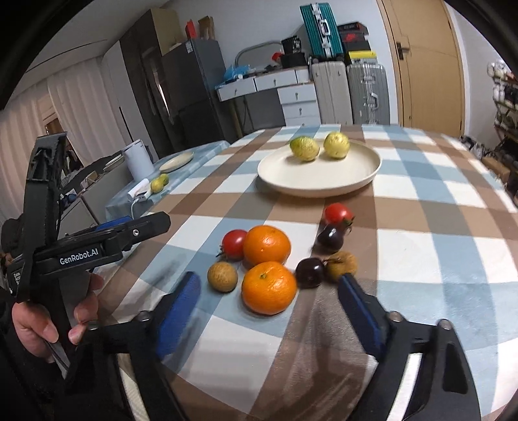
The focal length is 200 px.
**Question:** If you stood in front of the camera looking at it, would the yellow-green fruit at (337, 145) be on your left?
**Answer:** yes

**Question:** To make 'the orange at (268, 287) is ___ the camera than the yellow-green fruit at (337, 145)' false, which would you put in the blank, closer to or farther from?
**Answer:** farther from

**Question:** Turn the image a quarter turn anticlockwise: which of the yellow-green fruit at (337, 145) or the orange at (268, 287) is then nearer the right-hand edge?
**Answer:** the orange

